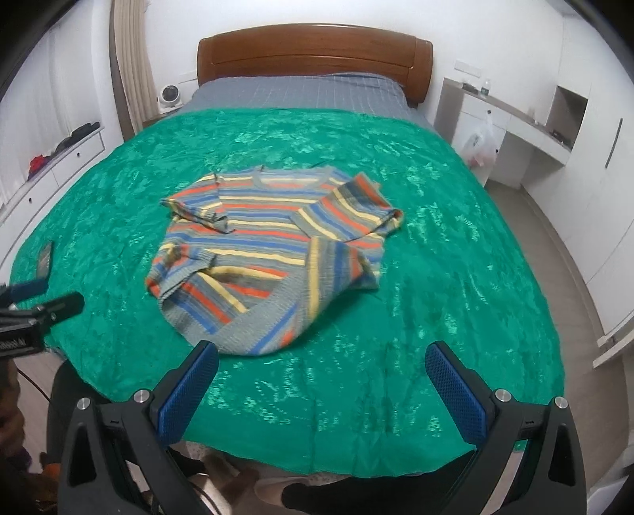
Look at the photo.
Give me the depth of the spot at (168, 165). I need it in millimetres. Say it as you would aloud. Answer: Five hundred sixty-three millimetres.
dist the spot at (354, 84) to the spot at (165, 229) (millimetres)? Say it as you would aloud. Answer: One thousand four hundred ninety-five millimetres.
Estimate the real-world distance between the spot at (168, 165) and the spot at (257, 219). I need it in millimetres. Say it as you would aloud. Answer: Four hundred thirty-three millimetres.
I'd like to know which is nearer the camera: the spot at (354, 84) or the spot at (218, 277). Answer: The spot at (218, 277).
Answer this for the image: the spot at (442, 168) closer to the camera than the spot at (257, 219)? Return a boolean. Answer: False
